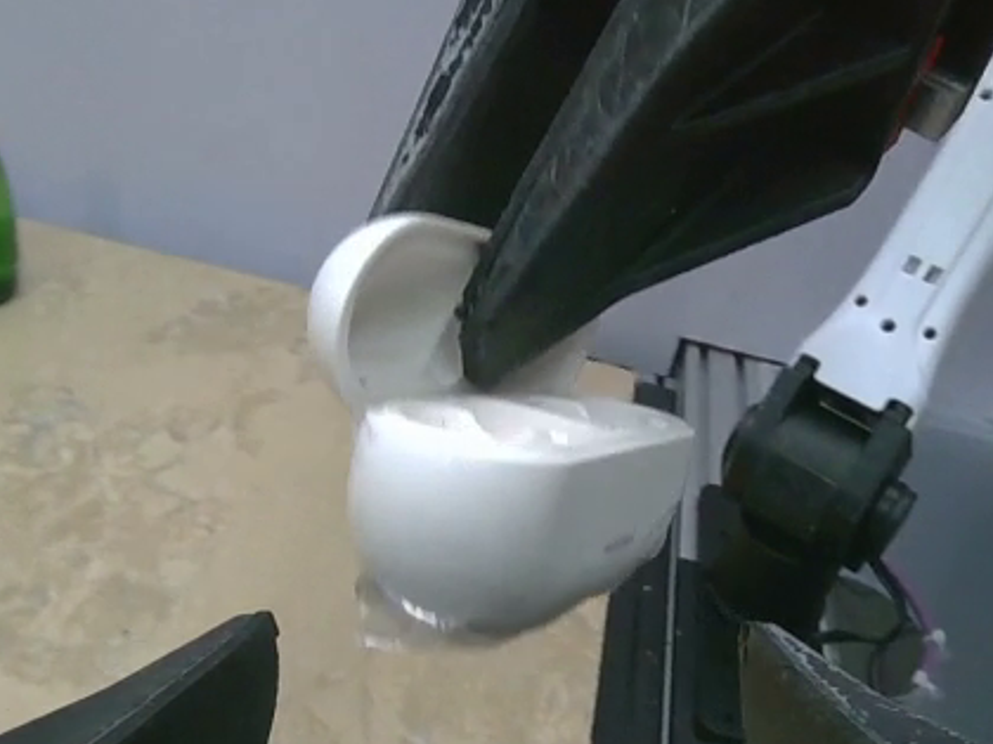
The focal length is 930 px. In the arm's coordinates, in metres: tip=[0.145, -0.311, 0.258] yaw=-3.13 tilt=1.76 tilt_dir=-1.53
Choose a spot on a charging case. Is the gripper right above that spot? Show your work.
Charging case: pixel (509, 504)
Where the gripper would land: (503, 641)
Offset right in the picture ≈ -0.005 m
Offset up in the picture ≈ -0.029 m (as if seen from straight overhead; perspective puts the point's pixel above the landing spot)
Picture right, in the arm's axes = (cos(yaw), sin(yaw)) = (cos(-3.13), sin(-3.13)) = (-1.000, -0.012)
Picture up, in the arm's axes = (-sin(yaw), cos(yaw)) = (0.012, -1.000)
Move = offset right * picture right + offset up * picture up = -0.005 * (-1.000, -0.012) + (-0.029) * (0.012, -1.000) = (0.005, 0.029) m
Target = tip + move = (0.145, -0.311) + (0.005, 0.029) = (0.150, -0.282) m
Distance to move = sqrt(0.005^2 + 0.029^2) = 0.029 m
Lined up (within 0.02 m)? 0.029 >= 0.02, so no
